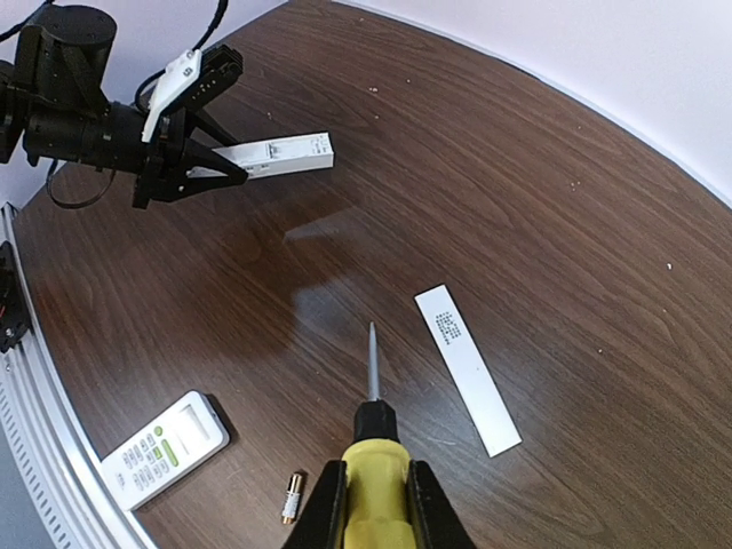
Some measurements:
**I wonder if the spot at (x=217, y=105) is further away from the camera than the spot at (x=271, y=159).**
Yes

**Distance of the spot at (x=190, y=415) from the lens? No need to be exact.**
Around 29 centimetres

**What distance separates the spot at (x=503, y=364) from the camera? No need to be exact.**
Around 31 centimetres

**Tell me the distance from the viewpoint to the spot at (x=113, y=252). No need to be exact.**
Around 40 centimetres

**If I'm looking through this camera, how far away is the spot at (x=695, y=125)? No need to be exact.**
Around 35 centimetres

**depth of the spot at (x=514, y=262)
No need to be exact.**
Around 35 centimetres

